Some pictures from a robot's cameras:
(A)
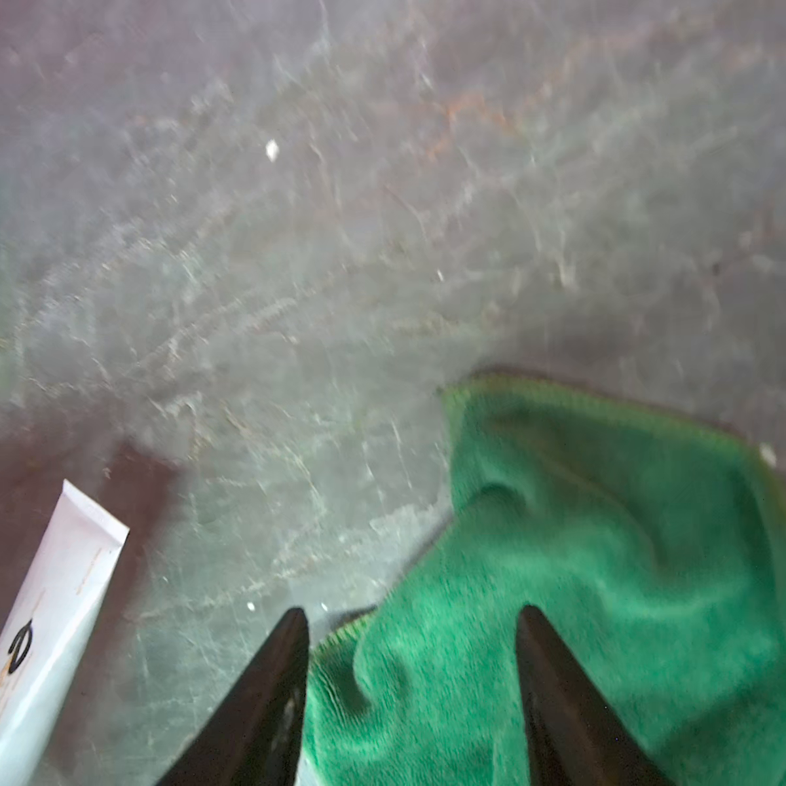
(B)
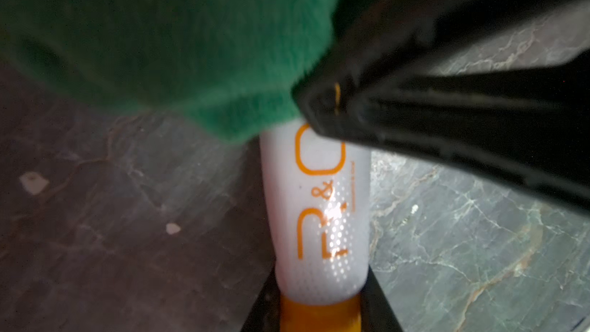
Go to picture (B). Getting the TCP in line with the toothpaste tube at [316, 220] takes 0 cm to the left and 4 cm up.
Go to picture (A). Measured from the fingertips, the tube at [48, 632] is 18 cm away.
